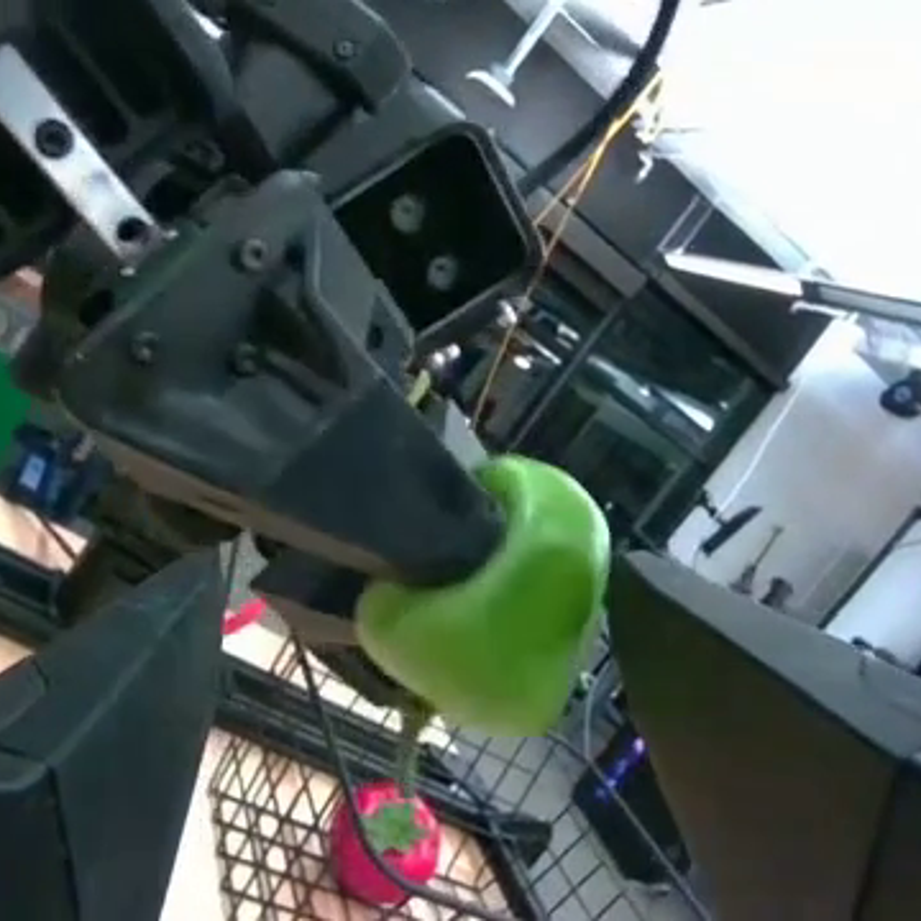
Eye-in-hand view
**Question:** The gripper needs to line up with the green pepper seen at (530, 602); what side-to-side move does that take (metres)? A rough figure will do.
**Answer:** I'd say 0.01m to the right.

